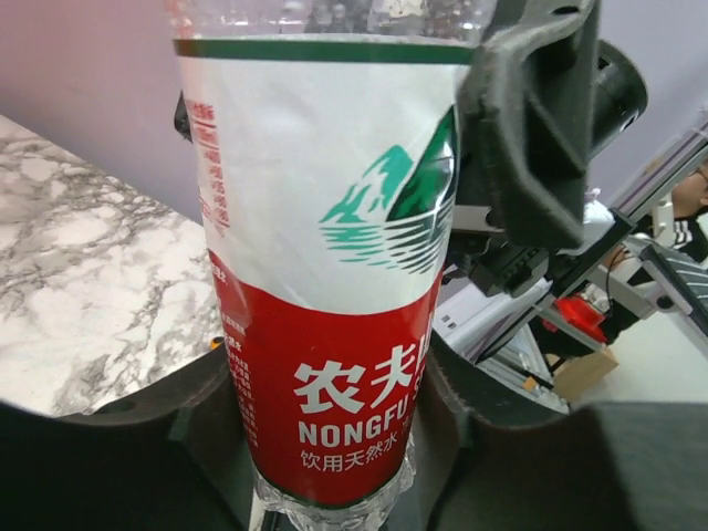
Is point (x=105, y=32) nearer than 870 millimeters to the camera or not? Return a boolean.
True

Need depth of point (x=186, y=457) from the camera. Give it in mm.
70

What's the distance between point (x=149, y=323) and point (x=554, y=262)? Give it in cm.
46.8

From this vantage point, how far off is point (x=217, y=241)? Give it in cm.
7.3

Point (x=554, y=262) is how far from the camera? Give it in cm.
48.3

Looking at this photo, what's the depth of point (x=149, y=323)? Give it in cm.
50.1

